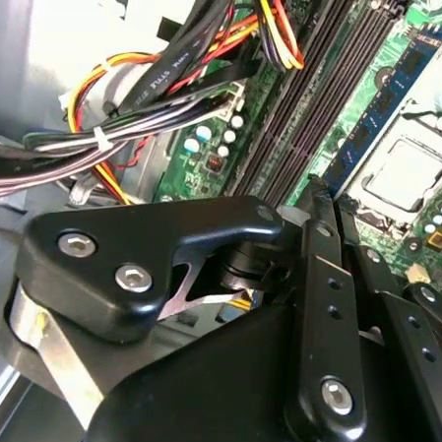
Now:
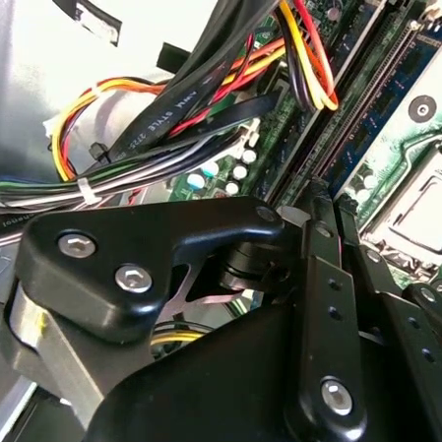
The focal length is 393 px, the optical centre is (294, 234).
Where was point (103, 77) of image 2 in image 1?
[112, 53]
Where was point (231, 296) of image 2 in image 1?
on the gripper
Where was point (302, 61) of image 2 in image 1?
[269, 23]
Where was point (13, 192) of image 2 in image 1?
[40, 138]
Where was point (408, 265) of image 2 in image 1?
[382, 224]
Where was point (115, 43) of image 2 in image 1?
[123, 18]
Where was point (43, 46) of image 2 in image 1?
[59, 30]
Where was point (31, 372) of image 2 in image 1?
on the gripper
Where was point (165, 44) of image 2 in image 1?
[164, 18]
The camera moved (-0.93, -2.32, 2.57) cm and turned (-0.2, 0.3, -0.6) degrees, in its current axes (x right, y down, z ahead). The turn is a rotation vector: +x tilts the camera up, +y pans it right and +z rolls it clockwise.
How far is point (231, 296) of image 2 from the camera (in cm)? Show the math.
Same point in image 1: it moves with the camera, so can't triangulate
Depth ≈ 10.9 cm
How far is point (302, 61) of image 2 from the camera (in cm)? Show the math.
Same point in image 1: (269, 23)
Lens distortion: small
With the camera's turn undone = (269, 23) rotated by (0.2, -0.3, 0.6) degrees = (269, 21)
Parallax in y = 21 − 61 = -40 px
Pixels from centre = 21 − 234 = -213 px
Depth = (focal length × move down − pixels from centre × move ahead) ÷ parallax = (393 × (-2.32) − (-213) × 2.57) ÷ (-40) = (-911.76 − (-547.41)) ÷ (-40) = -364.35 ÷ (-40) = 9.1 cm
